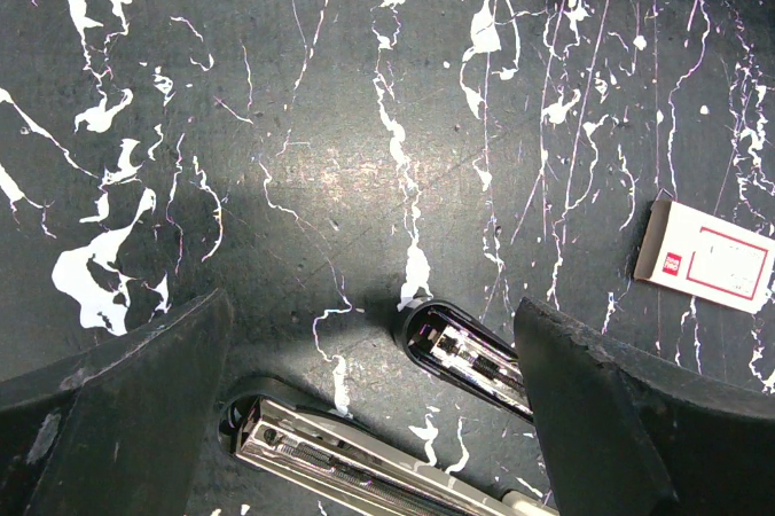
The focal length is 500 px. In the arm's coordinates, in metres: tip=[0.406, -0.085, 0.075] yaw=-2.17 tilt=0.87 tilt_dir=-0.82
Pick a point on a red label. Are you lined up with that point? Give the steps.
Red label: at (673, 260)
Spot straight below the gripper: (335, 283)
Gap right in the image ≈ 0.158 m
Gap up in the image ≈ 0.008 m
Image right, in the arm's axes = (cos(yaw), sin(yaw)) = (cos(-2.17), sin(-2.17)) = (-0.564, -0.826)
Image up, in the arm's axes = (-sin(yaw), cos(yaw)) = (0.826, -0.564)
Move = gap right · image right + gap up · image up = 0.158 · (-0.564, -0.826) + 0.008 · (0.826, -0.564) = (-0.083, -0.135) m
Target = tip + move = (0.406, -0.085) + (-0.083, -0.135) = (0.323, -0.220) m
Distance to move = √((-0.083)² + (-0.135)²) = 0.158 m
Lined up (within 0.02 m)? 0.158 ≥ 0.02, so no
